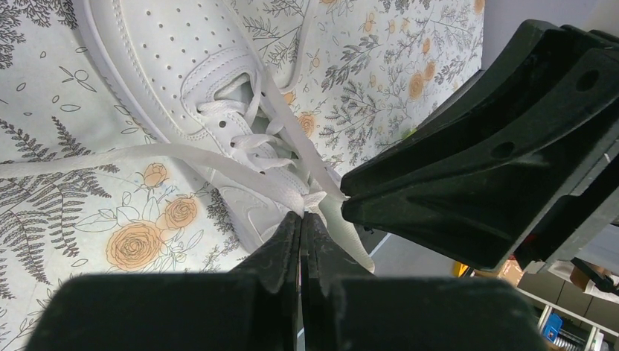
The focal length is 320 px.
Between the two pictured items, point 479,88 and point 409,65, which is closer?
point 479,88

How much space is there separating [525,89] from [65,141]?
0.256 meters

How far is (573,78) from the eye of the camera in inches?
4.37

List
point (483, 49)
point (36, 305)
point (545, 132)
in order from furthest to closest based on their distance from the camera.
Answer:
point (483, 49) > point (36, 305) > point (545, 132)

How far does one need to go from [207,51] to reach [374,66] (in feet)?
0.837

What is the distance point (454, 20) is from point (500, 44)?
16.3 centimetres

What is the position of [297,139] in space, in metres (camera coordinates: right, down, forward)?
(-0.008, -0.022, 0.197)

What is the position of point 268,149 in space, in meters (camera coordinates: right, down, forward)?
(-0.025, -0.016, 0.196)

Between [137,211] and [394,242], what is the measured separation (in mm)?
424

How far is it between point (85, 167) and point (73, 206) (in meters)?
0.027

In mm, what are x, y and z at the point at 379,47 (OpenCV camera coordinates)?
(83, -153, 383)

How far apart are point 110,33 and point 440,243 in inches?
8.07

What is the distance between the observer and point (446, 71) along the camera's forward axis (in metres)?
0.519

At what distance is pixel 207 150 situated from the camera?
0.196 meters

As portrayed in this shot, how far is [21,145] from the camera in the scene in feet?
0.601

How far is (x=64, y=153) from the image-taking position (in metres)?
0.198

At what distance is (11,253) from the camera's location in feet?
0.632

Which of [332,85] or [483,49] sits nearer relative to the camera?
[332,85]

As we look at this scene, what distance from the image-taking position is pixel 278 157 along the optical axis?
0.200 meters

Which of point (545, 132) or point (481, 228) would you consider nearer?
point (545, 132)

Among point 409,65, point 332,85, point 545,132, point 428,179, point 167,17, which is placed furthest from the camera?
point 409,65

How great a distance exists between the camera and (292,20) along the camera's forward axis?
28.9 cm

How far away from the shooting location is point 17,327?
8.06 inches
